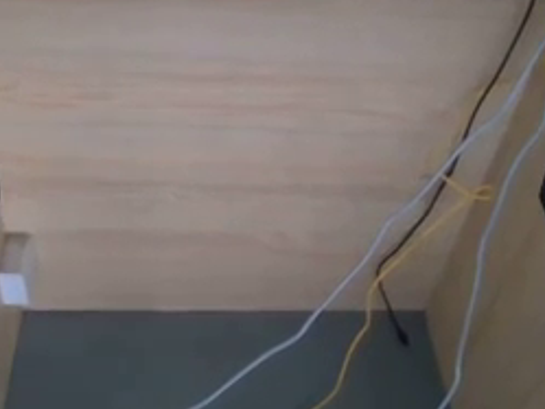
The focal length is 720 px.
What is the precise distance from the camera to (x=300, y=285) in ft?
4.258

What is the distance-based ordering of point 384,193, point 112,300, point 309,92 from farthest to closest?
1. point 112,300
2. point 384,193
3. point 309,92

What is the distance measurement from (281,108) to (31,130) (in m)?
0.338

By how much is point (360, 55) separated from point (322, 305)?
51.9 cm

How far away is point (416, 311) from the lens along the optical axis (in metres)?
1.351

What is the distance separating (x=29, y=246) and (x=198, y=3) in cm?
48.4

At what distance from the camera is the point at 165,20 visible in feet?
2.925

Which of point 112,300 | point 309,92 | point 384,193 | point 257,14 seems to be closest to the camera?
point 257,14

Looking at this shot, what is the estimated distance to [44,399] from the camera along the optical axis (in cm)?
116.9

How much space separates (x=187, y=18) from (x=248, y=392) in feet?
2.066

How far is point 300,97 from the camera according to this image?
99.7 cm

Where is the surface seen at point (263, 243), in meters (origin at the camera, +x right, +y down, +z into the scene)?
(-0.015, 0.066, 1.208)

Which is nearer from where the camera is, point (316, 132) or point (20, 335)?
point (316, 132)

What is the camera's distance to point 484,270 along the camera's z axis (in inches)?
44.81

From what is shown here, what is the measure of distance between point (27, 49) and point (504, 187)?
26.56 inches

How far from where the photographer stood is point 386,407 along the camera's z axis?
1.234 meters

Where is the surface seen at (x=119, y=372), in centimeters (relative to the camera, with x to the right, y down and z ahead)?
(-25.3, 28.0, 121.4)

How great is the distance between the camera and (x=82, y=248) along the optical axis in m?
1.169

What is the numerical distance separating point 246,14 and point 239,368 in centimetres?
61.4

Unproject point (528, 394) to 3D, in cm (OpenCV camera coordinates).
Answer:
(33.9, 25.4, 101.5)

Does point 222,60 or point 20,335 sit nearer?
point 222,60

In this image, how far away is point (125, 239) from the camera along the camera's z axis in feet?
3.826

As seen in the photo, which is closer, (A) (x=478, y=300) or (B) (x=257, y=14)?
(B) (x=257, y=14)
